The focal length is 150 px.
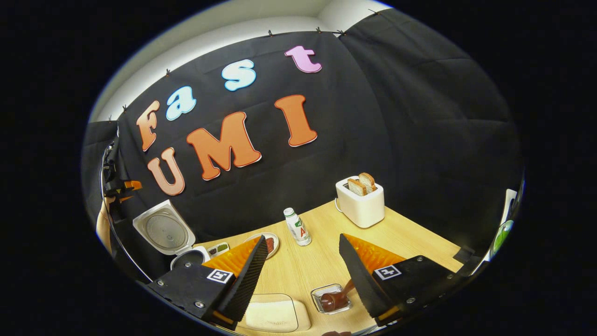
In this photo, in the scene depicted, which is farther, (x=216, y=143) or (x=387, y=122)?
(x=387, y=122)

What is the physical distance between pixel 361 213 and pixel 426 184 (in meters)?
0.559

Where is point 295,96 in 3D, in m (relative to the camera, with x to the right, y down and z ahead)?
(-0.032, -0.447, 0.702)

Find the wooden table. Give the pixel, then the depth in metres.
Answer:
(410,238), 0.338 metres

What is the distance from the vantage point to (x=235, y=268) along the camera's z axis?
0.078 m

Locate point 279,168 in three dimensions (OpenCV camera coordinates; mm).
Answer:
(-114, -15, 773)

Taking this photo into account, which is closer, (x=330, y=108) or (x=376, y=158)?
(x=330, y=108)

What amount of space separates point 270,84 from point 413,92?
76.8 cm

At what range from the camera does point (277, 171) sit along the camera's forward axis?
2.539 feet

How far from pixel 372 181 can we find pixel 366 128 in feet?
1.649

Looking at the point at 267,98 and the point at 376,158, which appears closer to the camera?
the point at 267,98

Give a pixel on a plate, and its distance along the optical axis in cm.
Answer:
(271,241), 58.3 cm

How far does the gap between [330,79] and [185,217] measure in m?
1.347

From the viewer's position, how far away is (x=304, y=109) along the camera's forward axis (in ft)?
2.391

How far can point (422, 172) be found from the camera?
0.650 m

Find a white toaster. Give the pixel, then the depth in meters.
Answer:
(360, 205), 0.456 meters

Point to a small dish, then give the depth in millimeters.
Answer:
(219, 248), 601 millimeters

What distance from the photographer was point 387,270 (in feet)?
0.199

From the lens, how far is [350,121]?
787 mm

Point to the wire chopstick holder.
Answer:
(319, 293)

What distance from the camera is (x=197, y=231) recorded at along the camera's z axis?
2.522 ft

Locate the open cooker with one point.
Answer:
(163,231)

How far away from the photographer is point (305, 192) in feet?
2.734
